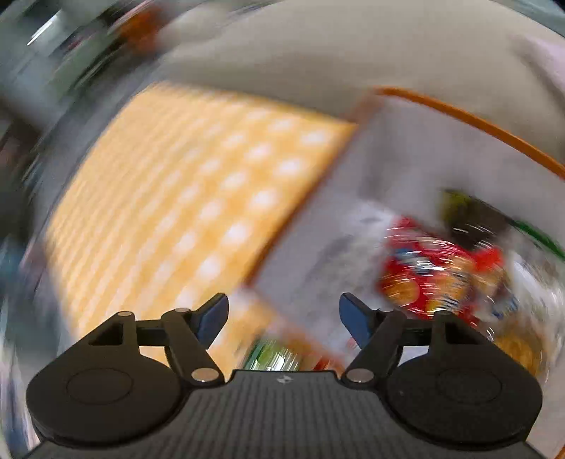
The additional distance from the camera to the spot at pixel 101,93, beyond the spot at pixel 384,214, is 2.255 metres.
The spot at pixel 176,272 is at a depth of 0.327 metres.
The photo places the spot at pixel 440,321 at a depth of 0.080 metres.
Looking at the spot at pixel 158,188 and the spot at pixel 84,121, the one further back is the spot at pixel 84,121.
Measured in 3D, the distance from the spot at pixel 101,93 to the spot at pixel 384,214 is 3.880 metres.
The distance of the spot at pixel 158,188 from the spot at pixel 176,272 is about 0.168 metres.
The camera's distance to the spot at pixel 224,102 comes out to 0.432 metres.
